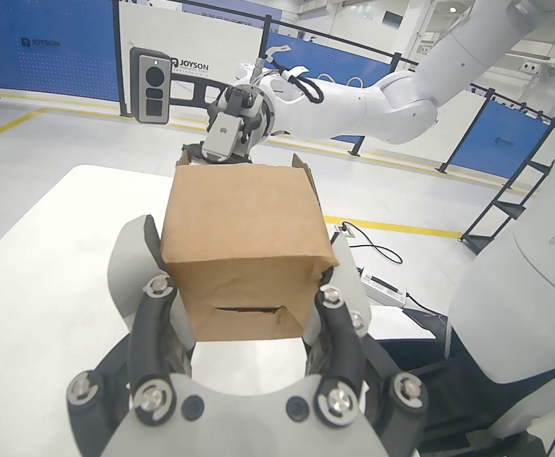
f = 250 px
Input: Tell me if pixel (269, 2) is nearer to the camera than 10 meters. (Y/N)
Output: Y
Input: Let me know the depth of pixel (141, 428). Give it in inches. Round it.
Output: 2 inches
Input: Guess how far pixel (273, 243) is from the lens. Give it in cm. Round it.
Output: 11 centimeters
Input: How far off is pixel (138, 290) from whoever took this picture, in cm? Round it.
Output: 8 centimeters
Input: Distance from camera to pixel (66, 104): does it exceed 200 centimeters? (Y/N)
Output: Y
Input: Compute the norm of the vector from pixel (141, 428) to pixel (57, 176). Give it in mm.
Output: 2021 millimeters
